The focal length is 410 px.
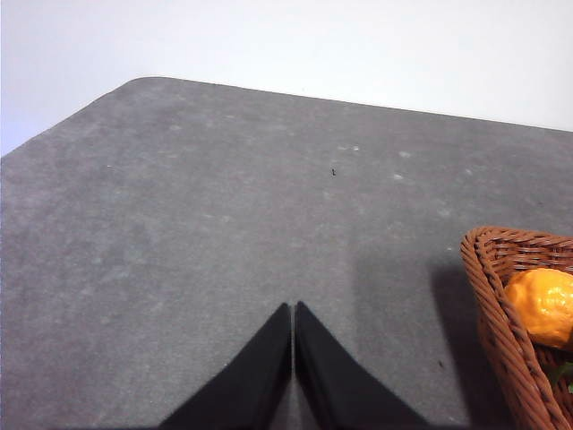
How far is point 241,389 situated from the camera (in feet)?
0.258

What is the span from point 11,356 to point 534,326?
31.0 cm

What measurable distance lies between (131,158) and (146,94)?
236 mm

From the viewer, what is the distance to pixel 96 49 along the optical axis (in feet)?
2.342

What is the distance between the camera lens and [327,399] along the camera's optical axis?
0.076 metres

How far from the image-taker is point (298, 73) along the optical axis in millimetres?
711

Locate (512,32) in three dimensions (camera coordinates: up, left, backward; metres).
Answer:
(0.291, -0.343, -0.653)

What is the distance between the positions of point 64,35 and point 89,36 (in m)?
0.045

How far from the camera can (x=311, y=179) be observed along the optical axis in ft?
1.523

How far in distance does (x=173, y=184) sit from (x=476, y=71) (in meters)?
0.549

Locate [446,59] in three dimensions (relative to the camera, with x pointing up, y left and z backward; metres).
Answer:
(0.258, -0.247, -0.682)

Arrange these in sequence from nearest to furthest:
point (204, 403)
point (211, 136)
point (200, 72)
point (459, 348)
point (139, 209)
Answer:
point (204, 403), point (459, 348), point (139, 209), point (211, 136), point (200, 72)

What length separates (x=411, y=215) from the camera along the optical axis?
0.424 meters

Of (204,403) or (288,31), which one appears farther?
(288,31)

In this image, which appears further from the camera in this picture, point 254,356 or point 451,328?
point 451,328

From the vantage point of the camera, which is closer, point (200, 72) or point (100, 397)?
point (100, 397)

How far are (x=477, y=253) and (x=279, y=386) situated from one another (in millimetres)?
208

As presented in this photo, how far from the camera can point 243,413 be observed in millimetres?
71

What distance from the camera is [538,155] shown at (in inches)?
24.05

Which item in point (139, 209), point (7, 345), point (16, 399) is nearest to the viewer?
point (16, 399)

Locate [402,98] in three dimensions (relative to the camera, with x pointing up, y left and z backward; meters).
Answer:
(0.205, -0.185, -0.724)

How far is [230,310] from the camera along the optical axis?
28.5cm

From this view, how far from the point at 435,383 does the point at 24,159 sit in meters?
0.440
